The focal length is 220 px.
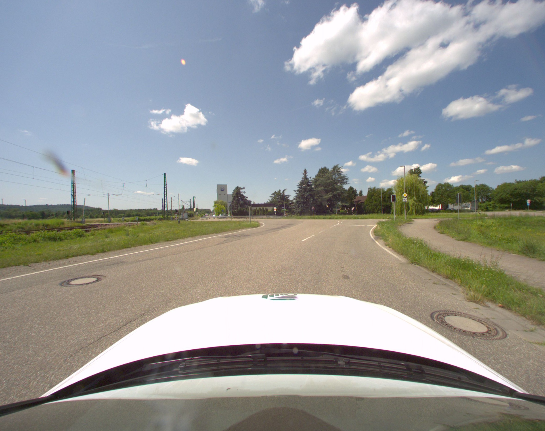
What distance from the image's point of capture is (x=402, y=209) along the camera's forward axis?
152 feet

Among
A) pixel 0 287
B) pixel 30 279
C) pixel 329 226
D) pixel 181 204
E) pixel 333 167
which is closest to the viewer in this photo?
pixel 0 287

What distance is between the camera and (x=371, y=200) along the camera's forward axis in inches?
2675

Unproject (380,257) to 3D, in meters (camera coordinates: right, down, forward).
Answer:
(3.64, 1.38, 7.21)

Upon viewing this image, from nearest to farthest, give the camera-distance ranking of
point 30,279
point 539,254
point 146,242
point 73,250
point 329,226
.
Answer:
point 30,279 < point 539,254 < point 73,250 < point 146,242 < point 329,226

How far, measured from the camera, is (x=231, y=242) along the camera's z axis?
10.7 m

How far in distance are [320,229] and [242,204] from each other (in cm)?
5405

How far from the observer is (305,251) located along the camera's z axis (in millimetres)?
8267

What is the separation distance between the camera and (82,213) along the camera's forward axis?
46.6m

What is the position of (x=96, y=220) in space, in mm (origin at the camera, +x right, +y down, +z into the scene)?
(-46619, 1172, 58402)

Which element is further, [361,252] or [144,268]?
[361,252]

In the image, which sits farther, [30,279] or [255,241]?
[255,241]

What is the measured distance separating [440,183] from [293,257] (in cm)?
8519

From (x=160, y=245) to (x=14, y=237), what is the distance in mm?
10439

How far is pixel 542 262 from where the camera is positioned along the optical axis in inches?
241

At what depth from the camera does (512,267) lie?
222 inches

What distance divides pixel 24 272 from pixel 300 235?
11.1 m

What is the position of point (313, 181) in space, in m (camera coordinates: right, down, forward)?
(14.10, -11.55, 73.20)

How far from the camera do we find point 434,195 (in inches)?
2840

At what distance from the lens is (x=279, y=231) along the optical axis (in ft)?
52.8

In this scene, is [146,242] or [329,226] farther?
[329,226]

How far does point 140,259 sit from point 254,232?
9.27 meters

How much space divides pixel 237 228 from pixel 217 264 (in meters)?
13.6
